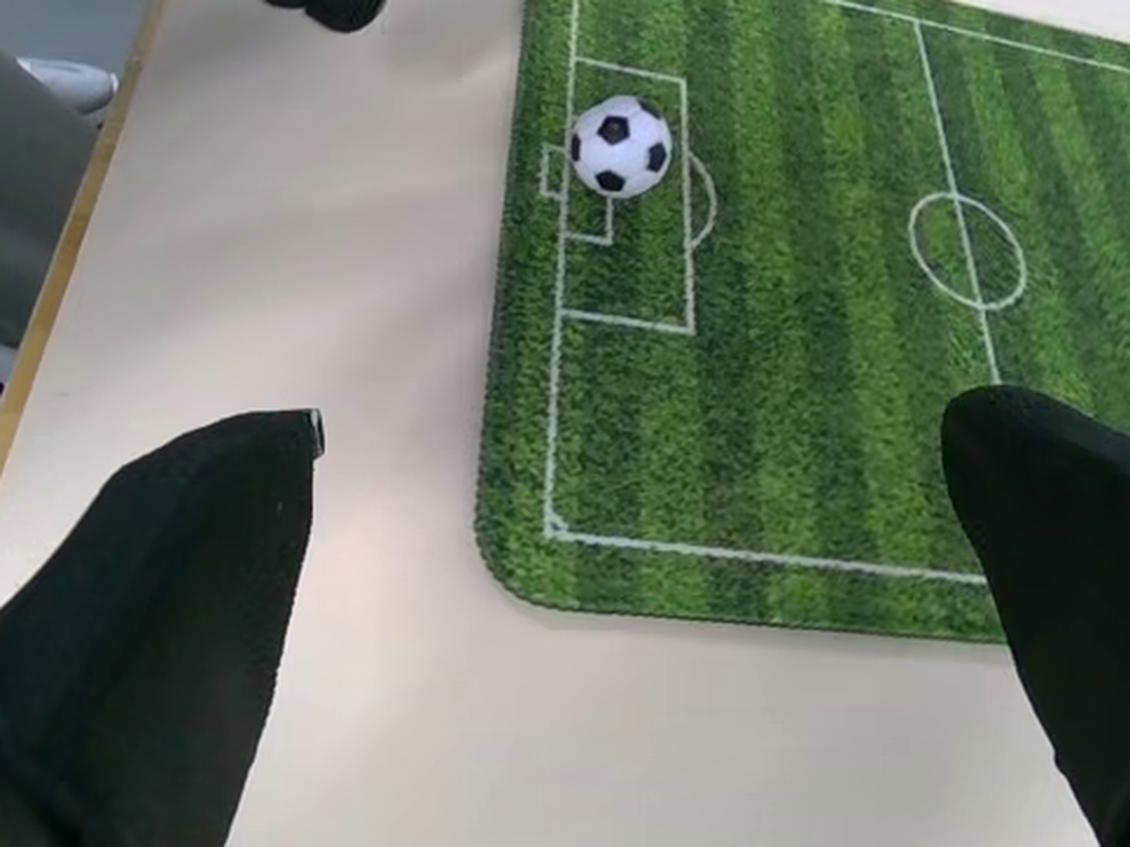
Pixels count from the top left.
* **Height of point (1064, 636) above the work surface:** 9.1cm
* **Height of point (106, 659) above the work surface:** 9.5cm
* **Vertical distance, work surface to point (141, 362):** 0.0cm
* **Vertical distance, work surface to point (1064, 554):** 9.4cm
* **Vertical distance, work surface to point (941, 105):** 0.0cm
